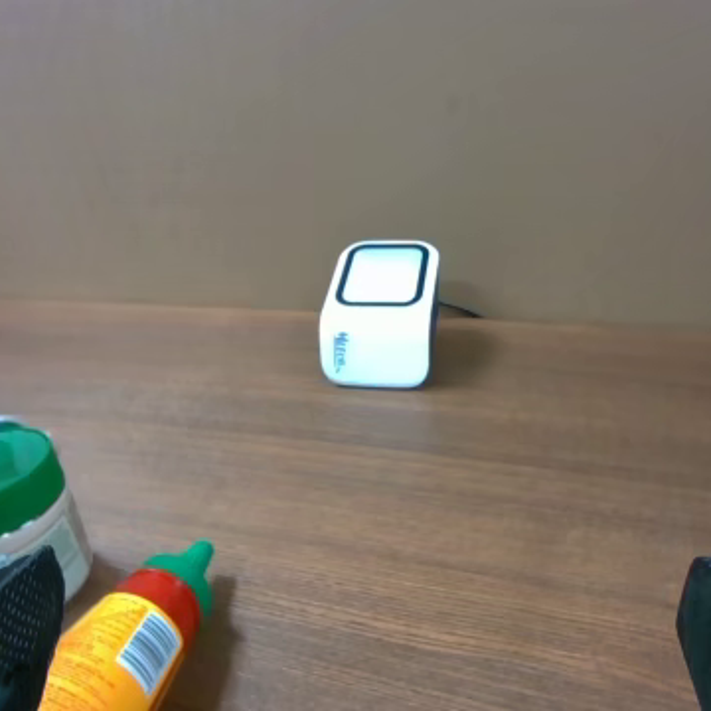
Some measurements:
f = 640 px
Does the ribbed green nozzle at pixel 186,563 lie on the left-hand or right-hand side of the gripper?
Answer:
left
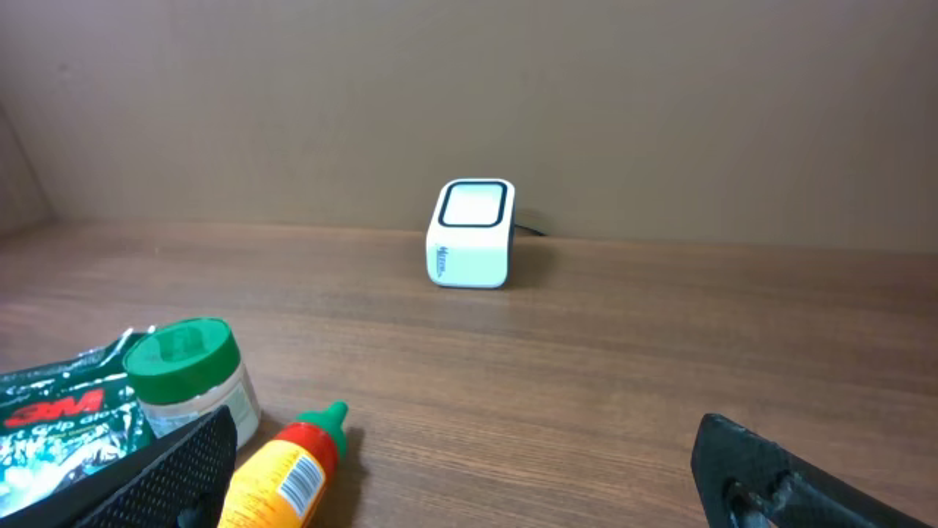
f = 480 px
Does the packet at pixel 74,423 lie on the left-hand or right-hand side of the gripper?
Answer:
left
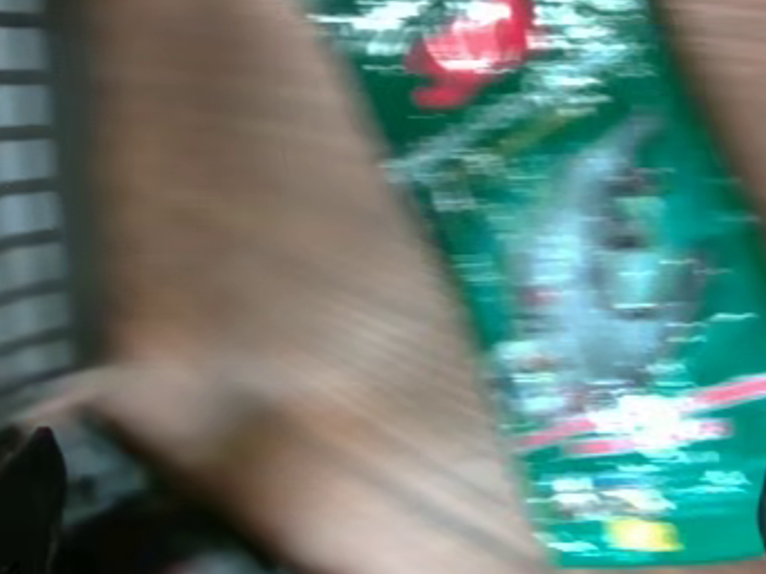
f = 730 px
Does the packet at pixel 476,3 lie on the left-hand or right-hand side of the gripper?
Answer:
right
